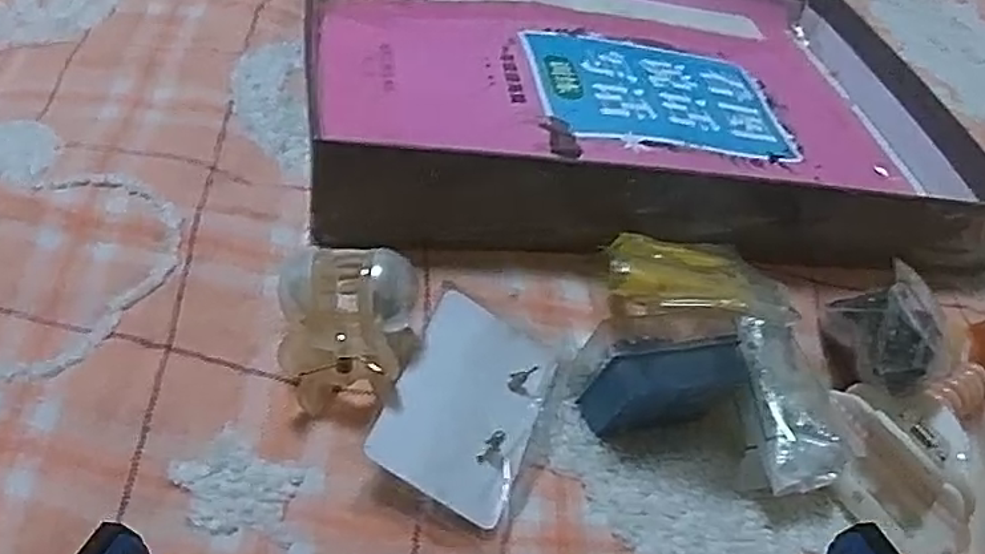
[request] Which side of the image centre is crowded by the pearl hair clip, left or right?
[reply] left
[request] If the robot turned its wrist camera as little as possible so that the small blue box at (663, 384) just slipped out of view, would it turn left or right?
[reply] left
